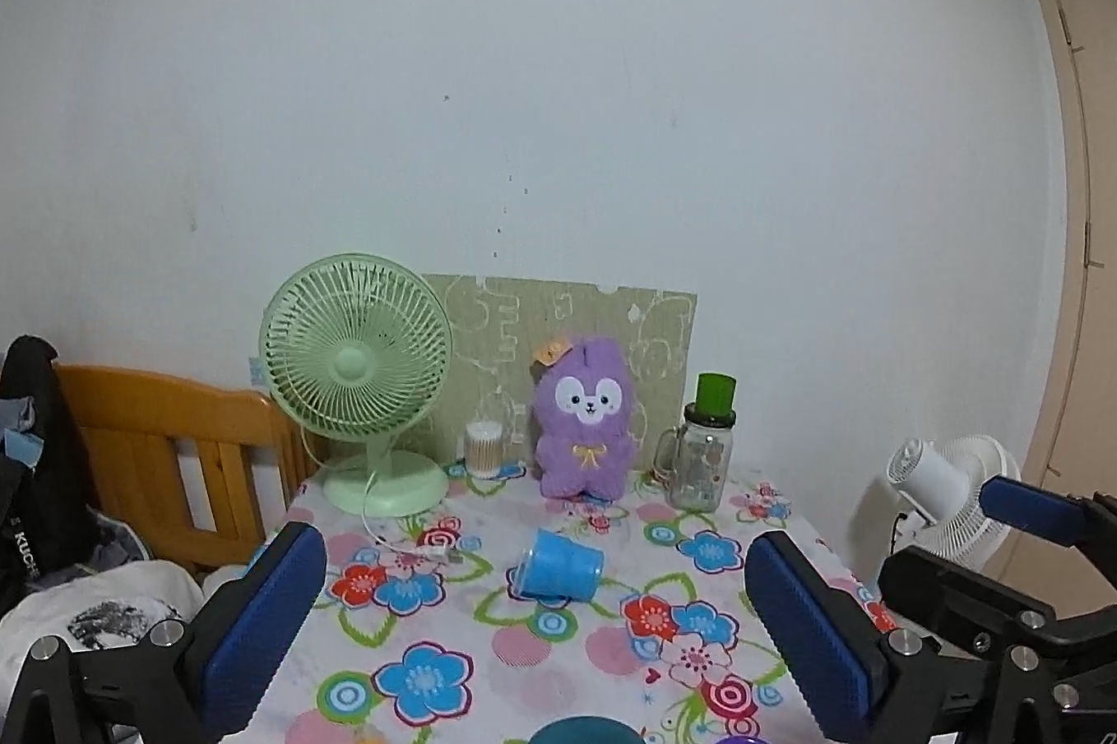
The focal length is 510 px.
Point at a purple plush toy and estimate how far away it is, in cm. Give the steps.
Position in the image: (584, 399)
Edges: (582, 340), (586, 491)
Size in pixels = √((586 − 582)² + (491 − 340)²) = 151 px
True size ≈ 21.1 cm
Distance = focal length × true size ÷ size in pixels = 510 × 21.1 ÷ 151 = 71.3 cm
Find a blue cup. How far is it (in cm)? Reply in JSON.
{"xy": [557, 566], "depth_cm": 45.8}
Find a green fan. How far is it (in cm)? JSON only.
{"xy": [355, 332], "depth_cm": 49.7}
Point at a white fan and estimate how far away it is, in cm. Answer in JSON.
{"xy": [940, 481], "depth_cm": 64.0}
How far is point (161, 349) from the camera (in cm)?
69.0
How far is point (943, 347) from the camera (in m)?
0.767
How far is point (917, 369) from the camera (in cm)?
77.7
